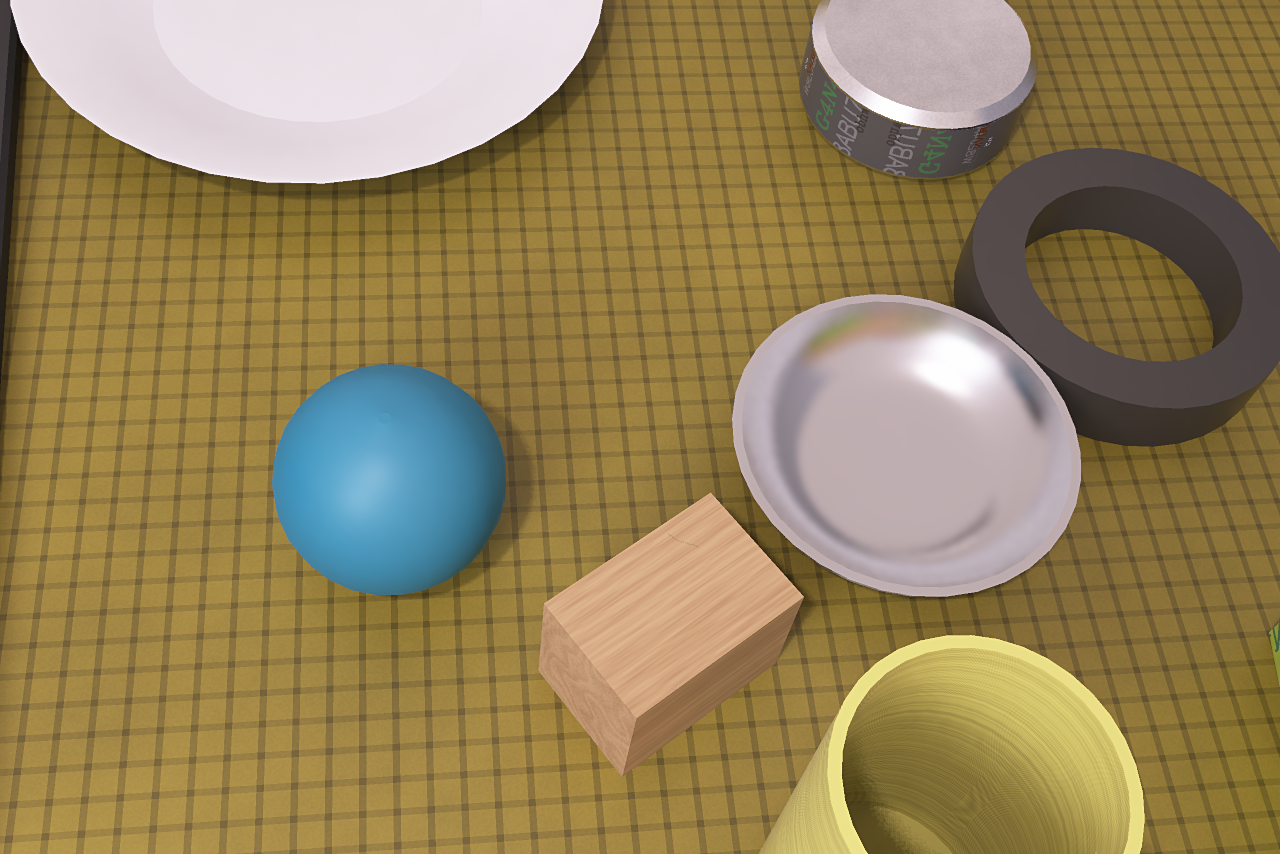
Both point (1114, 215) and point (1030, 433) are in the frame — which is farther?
point (1114, 215)

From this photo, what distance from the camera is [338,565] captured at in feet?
1.326

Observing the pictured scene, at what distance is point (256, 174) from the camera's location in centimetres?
49.3

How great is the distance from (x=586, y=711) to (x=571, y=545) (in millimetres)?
61

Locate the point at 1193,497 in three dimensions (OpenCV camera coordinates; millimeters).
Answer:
(183, 23, 487)

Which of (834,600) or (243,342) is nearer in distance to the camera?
(834,600)

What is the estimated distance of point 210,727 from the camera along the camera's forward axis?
417mm

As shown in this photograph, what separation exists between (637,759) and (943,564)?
11.6cm

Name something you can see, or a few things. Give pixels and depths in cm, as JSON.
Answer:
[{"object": "ball", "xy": [389, 479], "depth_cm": 39.3}, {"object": "bowl", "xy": [906, 445], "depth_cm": 48.3}]

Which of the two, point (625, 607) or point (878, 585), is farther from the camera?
point (878, 585)

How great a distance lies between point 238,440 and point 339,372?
40 millimetres

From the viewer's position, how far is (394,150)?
513 mm

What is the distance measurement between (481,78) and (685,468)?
0.576 feet

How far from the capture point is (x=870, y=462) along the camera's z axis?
479mm

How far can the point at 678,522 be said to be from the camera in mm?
412

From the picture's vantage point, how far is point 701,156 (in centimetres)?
54.8

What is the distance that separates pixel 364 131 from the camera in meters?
0.529

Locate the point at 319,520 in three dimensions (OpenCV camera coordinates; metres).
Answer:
(-0.087, 0.025, 0.398)
